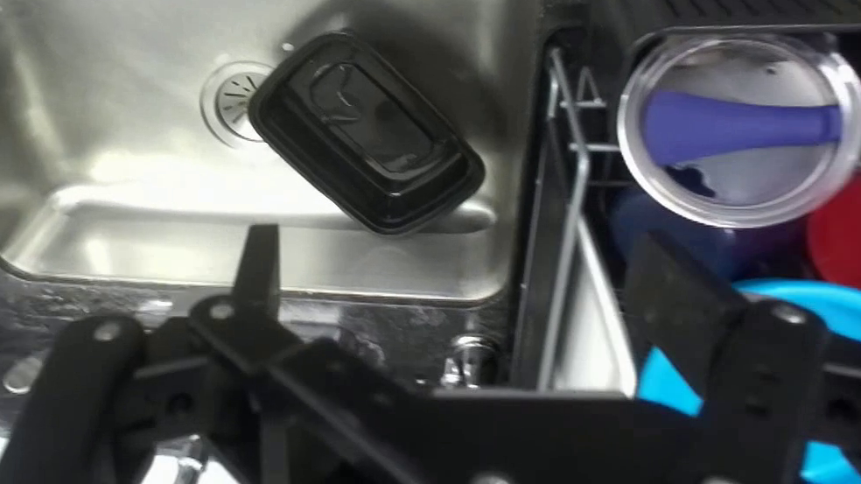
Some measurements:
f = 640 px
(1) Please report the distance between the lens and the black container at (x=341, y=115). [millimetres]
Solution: 658 mm
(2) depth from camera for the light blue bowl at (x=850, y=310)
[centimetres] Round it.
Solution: 26 cm
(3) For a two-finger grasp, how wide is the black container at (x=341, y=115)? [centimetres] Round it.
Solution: 14 cm
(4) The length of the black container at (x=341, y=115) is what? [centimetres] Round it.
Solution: 22 cm
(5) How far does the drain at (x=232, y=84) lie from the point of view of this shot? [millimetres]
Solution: 674 mm
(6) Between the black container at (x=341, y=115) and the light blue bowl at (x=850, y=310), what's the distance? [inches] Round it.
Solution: 18 in
